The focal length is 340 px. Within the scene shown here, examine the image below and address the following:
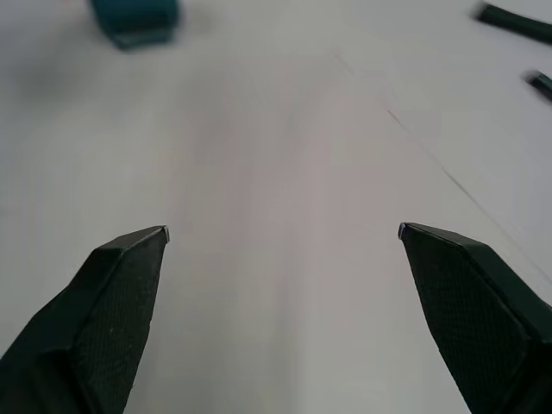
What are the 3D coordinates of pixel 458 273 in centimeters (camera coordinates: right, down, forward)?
(4.1, 1.5, 7.3)

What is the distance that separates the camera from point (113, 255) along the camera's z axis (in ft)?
0.24

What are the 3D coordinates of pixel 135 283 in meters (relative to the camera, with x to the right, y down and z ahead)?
(-0.031, 0.018, 0.078)

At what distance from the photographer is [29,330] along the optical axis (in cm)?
5.7

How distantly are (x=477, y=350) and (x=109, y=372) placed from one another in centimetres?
7.2

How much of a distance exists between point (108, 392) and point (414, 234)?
0.08m

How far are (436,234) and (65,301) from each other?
0.274 feet

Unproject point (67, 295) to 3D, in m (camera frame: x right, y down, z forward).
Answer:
(-0.038, 0.016, 0.062)

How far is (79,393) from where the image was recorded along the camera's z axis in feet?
0.19

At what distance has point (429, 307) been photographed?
0.09m

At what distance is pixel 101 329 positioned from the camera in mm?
62

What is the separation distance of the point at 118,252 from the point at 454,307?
74 mm

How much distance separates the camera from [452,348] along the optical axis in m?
0.07

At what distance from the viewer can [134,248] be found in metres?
0.08

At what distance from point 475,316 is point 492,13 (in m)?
0.57

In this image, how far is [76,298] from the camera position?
0.06 meters

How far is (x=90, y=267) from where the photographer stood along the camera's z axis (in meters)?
0.07

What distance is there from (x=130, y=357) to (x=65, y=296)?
0.069 feet
